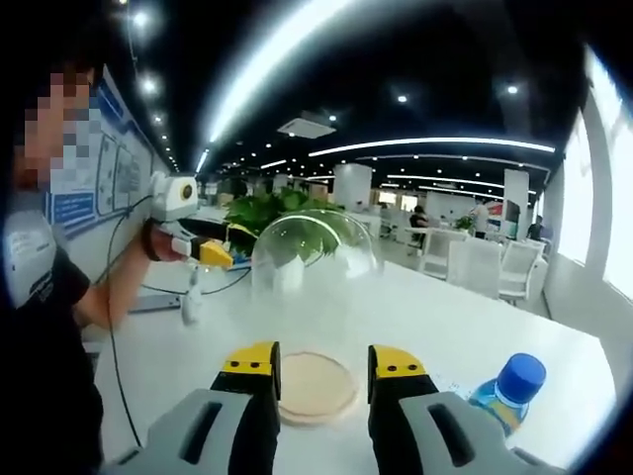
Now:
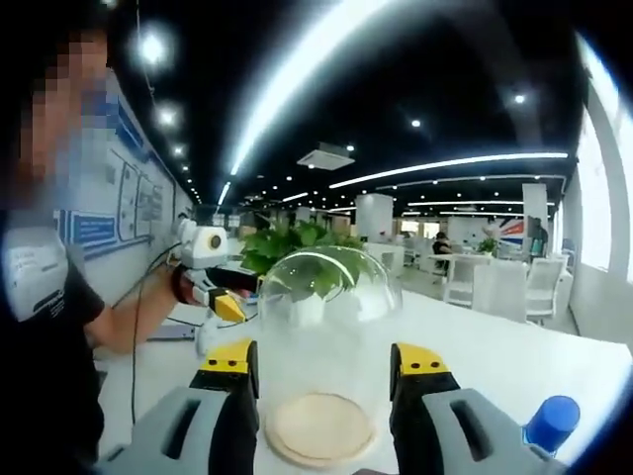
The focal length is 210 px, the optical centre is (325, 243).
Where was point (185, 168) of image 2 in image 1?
[164, 137]
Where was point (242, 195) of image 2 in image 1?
[220, 162]
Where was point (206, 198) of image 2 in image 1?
[184, 166]
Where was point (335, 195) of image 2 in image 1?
[314, 163]
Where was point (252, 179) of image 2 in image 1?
[231, 146]
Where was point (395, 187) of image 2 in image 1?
[375, 158]
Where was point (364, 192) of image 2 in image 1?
[343, 162]
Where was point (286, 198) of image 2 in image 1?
[264, 165]
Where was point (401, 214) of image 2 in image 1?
[379, 185]
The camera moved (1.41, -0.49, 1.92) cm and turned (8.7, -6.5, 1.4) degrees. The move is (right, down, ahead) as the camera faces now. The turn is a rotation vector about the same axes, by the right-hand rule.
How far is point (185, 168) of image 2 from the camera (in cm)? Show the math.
In image 1: (164, 137)
Lens distortion: too large to triangulate
Depth by eye ≈ 414.0 cm
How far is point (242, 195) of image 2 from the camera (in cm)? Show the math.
In image 1: (220, 162)
Lens distortion: too large to triangulate
Depth by eye ≈ 546.8 cm
